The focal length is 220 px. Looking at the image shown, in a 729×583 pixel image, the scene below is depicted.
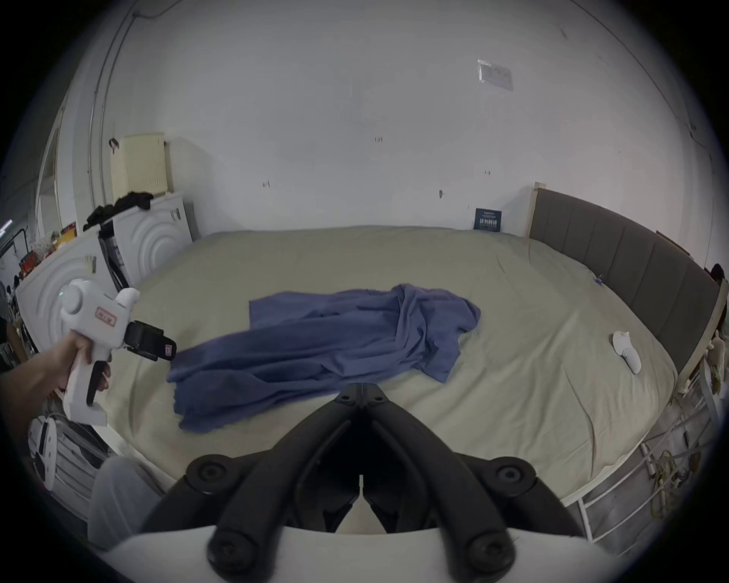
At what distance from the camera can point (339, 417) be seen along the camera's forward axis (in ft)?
0.25

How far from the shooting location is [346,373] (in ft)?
1.01

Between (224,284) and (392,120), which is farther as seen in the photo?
(392,120)

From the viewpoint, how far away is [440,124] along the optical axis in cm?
85.7

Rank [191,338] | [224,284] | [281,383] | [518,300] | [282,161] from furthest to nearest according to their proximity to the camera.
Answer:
1. [282,161]
2. [224,284]
3. [518,300]
4. [191,338]
5. [281,383]

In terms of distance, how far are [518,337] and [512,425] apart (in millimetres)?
204

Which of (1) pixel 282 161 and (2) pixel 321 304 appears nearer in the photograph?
(2) pixel 321 304

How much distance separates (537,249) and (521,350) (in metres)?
0.76

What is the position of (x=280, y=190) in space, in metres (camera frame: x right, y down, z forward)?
(-0.484, -0.577, 1.086)

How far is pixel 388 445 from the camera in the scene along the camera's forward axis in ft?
0.21

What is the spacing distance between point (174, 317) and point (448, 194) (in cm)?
129.9

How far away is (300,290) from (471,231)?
0.95 m

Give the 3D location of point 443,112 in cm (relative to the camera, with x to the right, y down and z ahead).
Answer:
(40.8, -93.2, 82.0)

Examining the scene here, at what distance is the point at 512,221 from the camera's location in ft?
3.53

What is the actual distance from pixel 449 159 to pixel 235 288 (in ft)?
3.77

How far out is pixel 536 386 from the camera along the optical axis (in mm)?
266

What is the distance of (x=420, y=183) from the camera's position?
103.5 cm

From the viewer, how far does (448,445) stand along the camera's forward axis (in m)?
0.21

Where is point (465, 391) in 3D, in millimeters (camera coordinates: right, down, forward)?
(153, 151, 282)

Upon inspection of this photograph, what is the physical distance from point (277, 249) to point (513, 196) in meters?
1.31

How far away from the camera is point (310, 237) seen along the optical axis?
3.076 feet

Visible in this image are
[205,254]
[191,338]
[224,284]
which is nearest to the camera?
[191,338]

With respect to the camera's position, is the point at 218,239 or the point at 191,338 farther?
the point at 218,239
